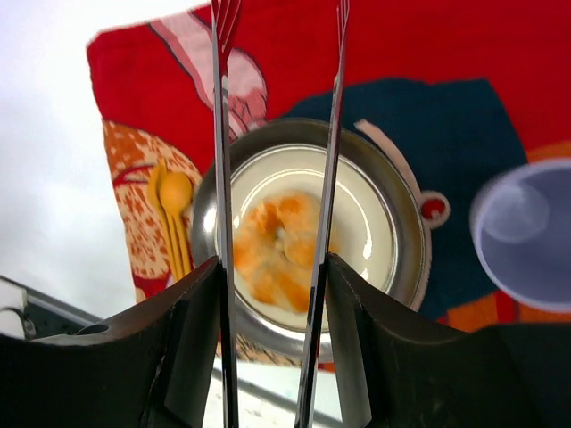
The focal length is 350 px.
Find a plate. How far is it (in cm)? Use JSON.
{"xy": [278, 158], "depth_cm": 32.3}
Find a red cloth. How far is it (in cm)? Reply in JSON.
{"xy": [512, 44], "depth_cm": 25.8}
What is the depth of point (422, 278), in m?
0.30
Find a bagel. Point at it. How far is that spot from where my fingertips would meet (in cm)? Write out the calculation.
Where the fingertips would meet: at (274, 262), depth ≈ 14.9 cm
Bagel: at (277, 234), depth ≈ 32.0 cm
Forward = object depth - fingertip depth = 32.0 - 14.9 = 17.1 cm
Right of the fingertips ≈ -0.4 cm
Down from the fingertips ≈ -0.3 cm
Distance = √(forward² + right² + down²) = √(17.1² + (-0.4)² + (-0.3)²) = 17.1 cm
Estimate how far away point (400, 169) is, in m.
0.30
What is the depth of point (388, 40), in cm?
28.6
